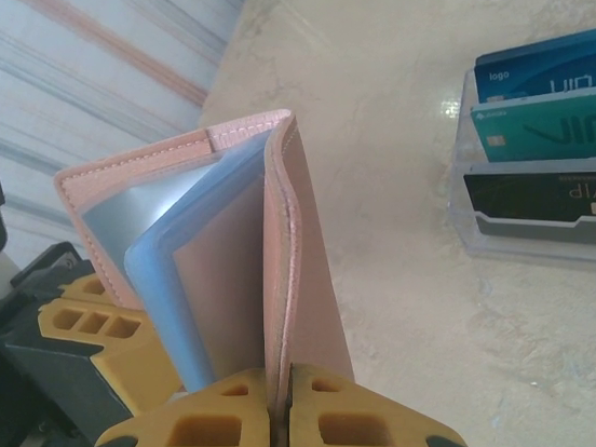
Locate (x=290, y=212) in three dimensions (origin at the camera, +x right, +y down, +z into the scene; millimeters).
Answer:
(-1, -2, 80)

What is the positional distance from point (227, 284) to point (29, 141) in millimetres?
669

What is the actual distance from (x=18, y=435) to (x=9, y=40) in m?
0.628

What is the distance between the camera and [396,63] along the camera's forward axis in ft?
1.459

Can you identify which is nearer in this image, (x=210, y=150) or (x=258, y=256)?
(x=258, y=256)

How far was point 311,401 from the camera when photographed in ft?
0.243

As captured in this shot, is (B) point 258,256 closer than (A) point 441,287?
Yes

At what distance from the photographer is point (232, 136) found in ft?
0.428

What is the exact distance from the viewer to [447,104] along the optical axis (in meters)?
0.383

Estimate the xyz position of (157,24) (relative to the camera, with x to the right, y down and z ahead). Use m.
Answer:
(-0.242, -0.342, 0.725)

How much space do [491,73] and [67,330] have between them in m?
0.285

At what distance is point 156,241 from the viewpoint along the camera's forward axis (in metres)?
0.085

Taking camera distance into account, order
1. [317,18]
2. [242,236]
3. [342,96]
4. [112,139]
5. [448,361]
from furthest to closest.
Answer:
[112,139], [317,18], [342,96], [448,361], [242,236]

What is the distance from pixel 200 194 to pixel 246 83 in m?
0.600

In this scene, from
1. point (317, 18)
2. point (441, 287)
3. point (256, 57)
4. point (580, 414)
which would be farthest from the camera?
point (256, 57)

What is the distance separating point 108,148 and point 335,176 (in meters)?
0.444

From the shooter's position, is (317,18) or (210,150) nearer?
(210,150)

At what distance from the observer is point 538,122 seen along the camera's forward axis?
0.265 m

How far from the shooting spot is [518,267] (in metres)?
0.297

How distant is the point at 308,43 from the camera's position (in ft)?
1.879

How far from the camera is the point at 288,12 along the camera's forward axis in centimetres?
63.9

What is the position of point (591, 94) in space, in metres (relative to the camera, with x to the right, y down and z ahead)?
(0.159, -0.070, 0.238)

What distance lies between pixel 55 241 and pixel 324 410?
28.23 inches
